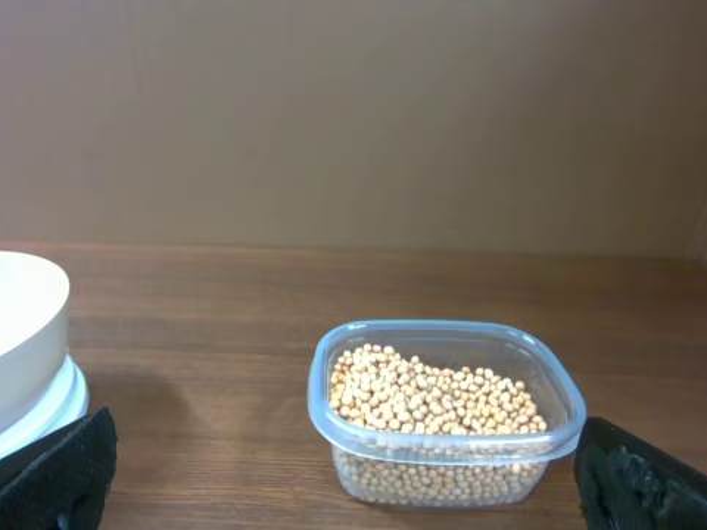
So which is further, the point at (572, 72) or the point at (199, 455)?
=> The point at (572, 72)
How far away from the viewer does the point at (388, 153) sit? [m]
=> Approximately 0.590m
Camera-to-point at (311, 165) range? [m]
=> Approximately 0.593m
Please report the distance between the lens and the point at (513, 180). [m]
=> Approximately 0.612m
Work out how far the point at (40, 137) is from the camera's viewpoint. [m]
=> Approximately 0.562m
